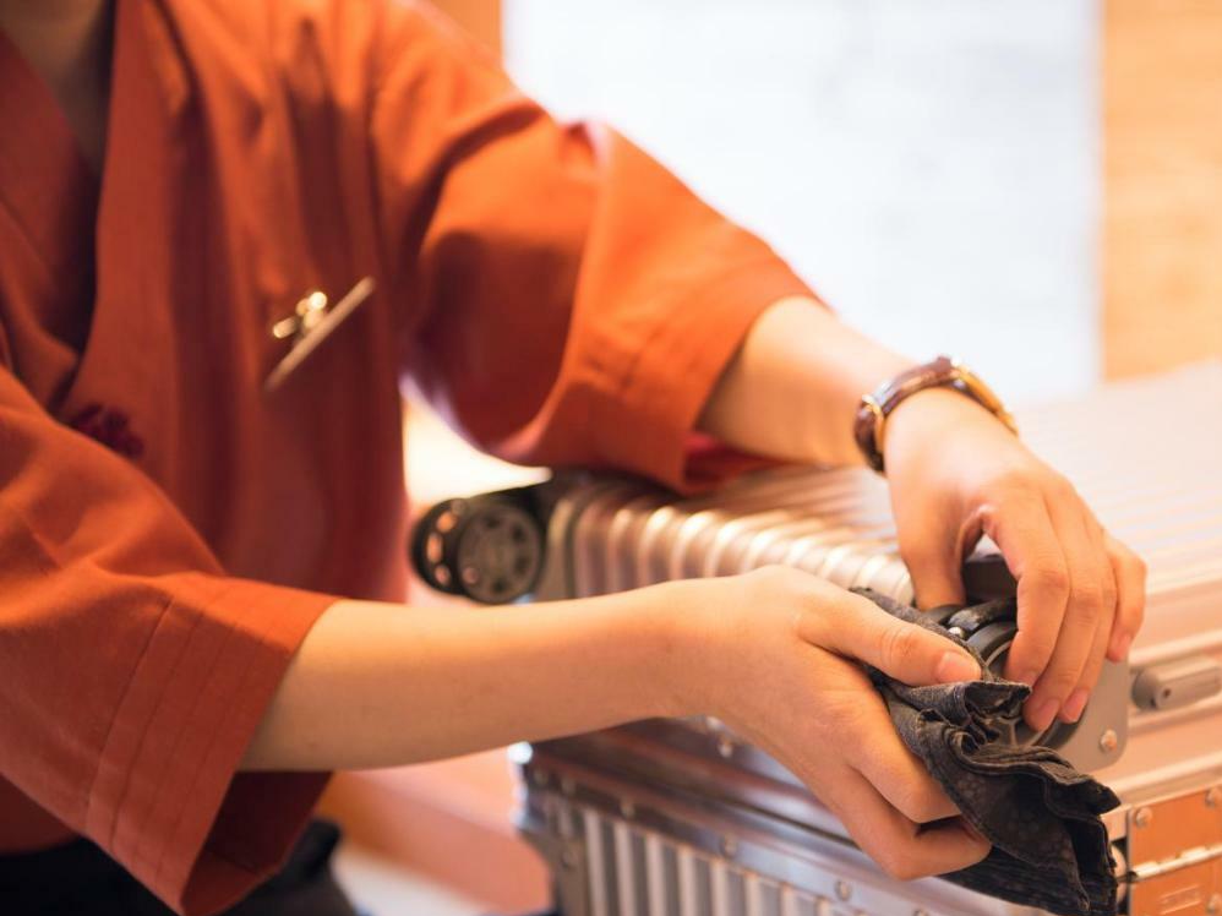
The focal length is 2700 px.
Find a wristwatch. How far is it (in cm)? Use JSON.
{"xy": [907, 387], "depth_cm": 134.9}
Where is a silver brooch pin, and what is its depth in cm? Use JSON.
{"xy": [312, 326], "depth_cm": 148.4}
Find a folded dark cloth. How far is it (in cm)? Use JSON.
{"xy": [1007, 784], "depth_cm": 108.8}
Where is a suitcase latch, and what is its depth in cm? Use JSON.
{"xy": [1177, 862], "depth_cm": 121.6}
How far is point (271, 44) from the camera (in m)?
1.49
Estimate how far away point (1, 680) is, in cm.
122.9
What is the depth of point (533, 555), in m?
1.42
